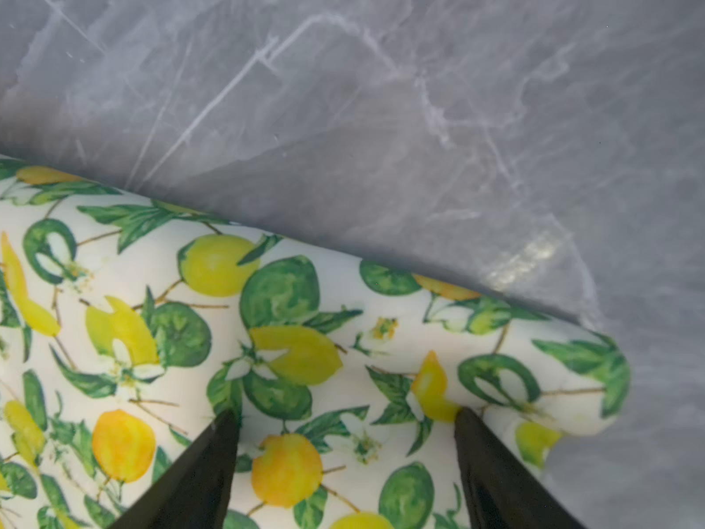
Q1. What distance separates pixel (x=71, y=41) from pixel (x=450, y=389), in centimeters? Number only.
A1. 18.6

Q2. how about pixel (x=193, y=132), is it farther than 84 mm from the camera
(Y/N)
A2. Y

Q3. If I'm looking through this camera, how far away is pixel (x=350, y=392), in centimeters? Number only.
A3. 8.9

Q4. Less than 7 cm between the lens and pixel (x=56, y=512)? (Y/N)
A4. N

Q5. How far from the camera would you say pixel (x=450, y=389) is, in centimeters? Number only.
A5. 8.6

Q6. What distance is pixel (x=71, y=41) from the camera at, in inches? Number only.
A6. 4.5

